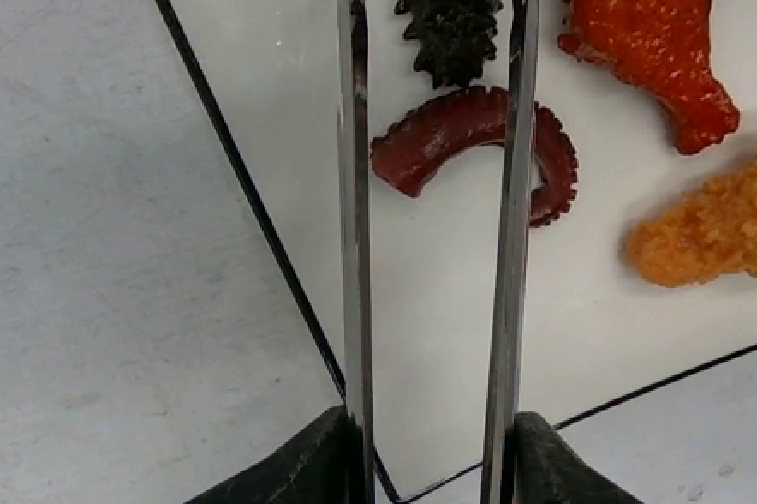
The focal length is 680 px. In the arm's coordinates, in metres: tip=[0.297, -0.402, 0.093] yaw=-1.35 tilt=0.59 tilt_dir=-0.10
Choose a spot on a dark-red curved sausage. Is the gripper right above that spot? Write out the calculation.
Dark-red curved sausage: at (475, 124)
Spot straight below the gripper: (397, 332)
Offset right in the picture ~ 0.021 m
Offset up in the picture ~ 0.063 m
Picture right, in the arm's axes = (cos(yaw), sin(yaw)) = (cos(-1.35), sin(-1.35)) = (0.219, -0.976)
Picture up, in the arm's axes = (-sin(yaw), cos(yaw)) = (0.976, 0.219)
Move = offset right * picture right + offset up * picture up = 0.021 * (0.219, -0.976) + 0.063 * (0.976, 0.219) = (0.066, -0.007) m
Target = tip + move = (0.297, -0.402) + (0.066, -0.007) = (0.363, -0.409) m
Length of the move = sqrt(0.066**2 + (-0.007)**2) = 0.066 m
Lined up (within 0.02 m)? 0.066 >= 0.02, so no
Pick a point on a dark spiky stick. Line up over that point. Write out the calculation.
Dark spiky stick: at (447, 2)
Spot straight below the gripper: (397, 332)
Offset right in the picture ~ 0.015 m
Offset up in the picture ~ 0.093 m
Picture right, in the arm's axes = (cos(yaw), sin(yaw)) = (cos(-1.35), sin(-1.35)) = (0.219, -0.976)
Picture up, in the arm's axes = (-sin(yaw), cos(yaw)) = (0.976, 0.219)
Move = offset right * picture right + offset up * picture up = 0.015 * (0.219, -0.976) + 0.093 * (0.976, 0.219) = (0.094, 0.006) m
Target = tip + move = (0.297, -0.402) + (0.094, 0.006) = (0.391, -0.396) m
Length of the move = sqrt(0.094**2 + 0.006**2) = 0.094 m
Lined up before the move (within 0.02 m)? 0.094 >= 0.02, so no
